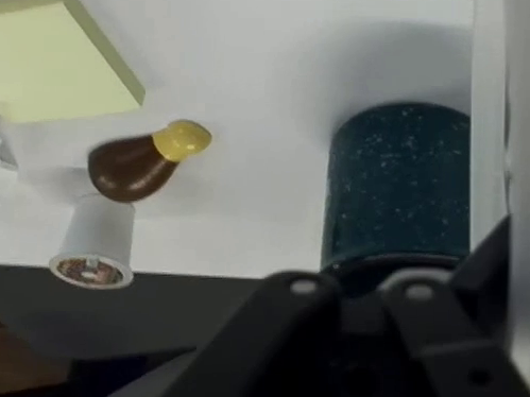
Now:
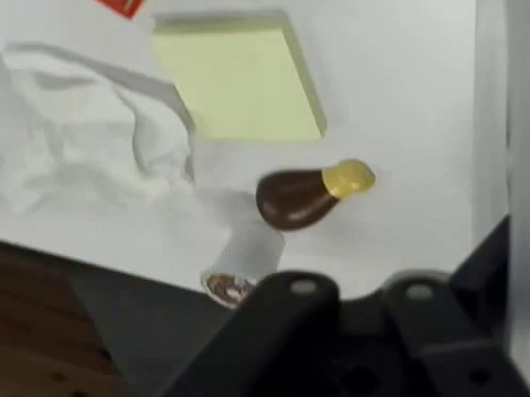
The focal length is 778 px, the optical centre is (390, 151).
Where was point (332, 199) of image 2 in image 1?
[170, 163]
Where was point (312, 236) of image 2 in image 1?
[159, 201]
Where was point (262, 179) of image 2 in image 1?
[92, 153]
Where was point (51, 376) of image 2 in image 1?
out of view
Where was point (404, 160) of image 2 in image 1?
[235, 113]
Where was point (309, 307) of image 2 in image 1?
on the gripper
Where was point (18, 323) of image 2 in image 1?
out of view
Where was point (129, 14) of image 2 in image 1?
out of view
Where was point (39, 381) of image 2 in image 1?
out of view
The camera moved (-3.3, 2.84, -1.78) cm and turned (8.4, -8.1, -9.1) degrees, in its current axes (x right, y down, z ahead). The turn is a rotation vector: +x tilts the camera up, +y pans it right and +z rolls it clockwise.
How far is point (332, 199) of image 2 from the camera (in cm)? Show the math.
In image 1: (170, 163)
Lens distortion: small
Corrected for the turn = (170, 163) rotated by (-8.4, 8.1, 9.1) degrees = (275, 250)
Disparity in x = 275 − 332 = -57 px
Pixels from centre = 275 − 390 = -115 px
Depth = (focal length × move right − pixels from centre × move ahead) ÷ disparity = (778 × (-3.3) − (-115) × (-1.78)) ÷ (-57) = (-2567.4 − 204.7) ÷ (-57) = -2772.1 ÷ (-57) = 48.6 cm
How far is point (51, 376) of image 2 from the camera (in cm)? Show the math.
In image 1: out of view, so can't triangulate
Estimated depth ≈ 213.1 cm
